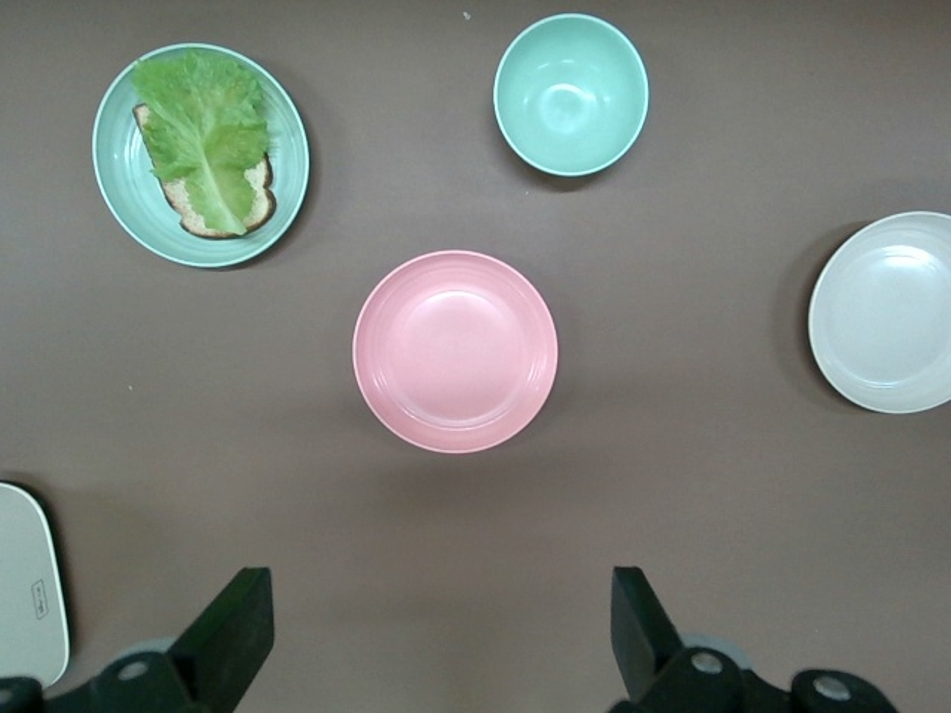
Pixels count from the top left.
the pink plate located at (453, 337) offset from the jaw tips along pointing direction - 0.418 m
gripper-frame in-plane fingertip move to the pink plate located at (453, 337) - 0.017 m left and 0.051 m up
